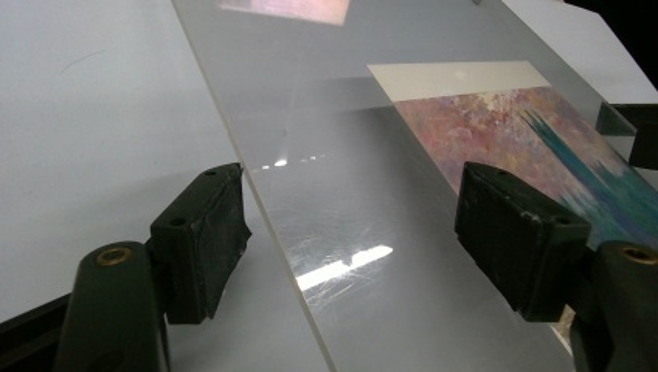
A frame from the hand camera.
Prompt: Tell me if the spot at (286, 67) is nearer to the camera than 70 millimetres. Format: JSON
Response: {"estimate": false}

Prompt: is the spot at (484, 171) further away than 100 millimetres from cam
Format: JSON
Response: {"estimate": false}

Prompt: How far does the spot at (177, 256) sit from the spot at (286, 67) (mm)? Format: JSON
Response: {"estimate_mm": 114}

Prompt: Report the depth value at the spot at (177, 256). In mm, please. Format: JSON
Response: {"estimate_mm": 68}

